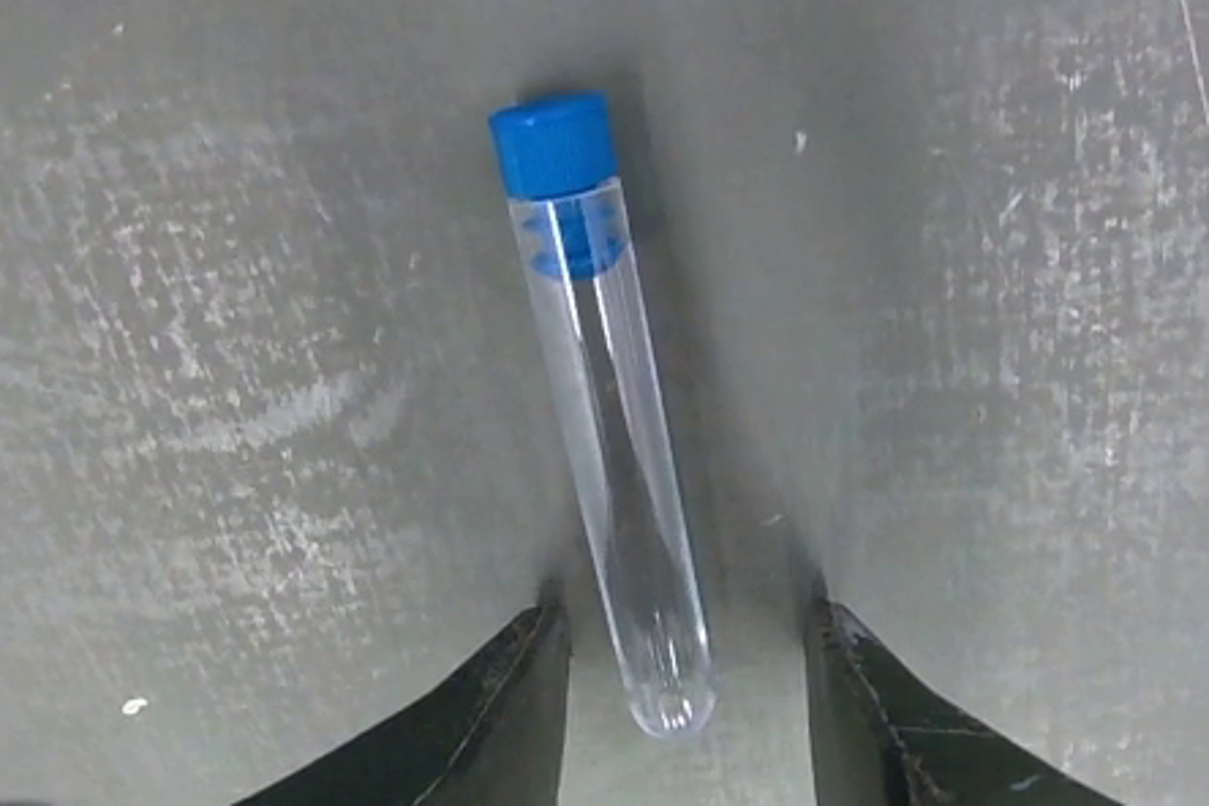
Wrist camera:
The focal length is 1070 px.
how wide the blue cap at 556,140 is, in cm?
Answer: I'd say 1.2 centimeters.
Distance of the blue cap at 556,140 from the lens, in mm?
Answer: The camera is 113 millimeters from the blue cap at 556,140.
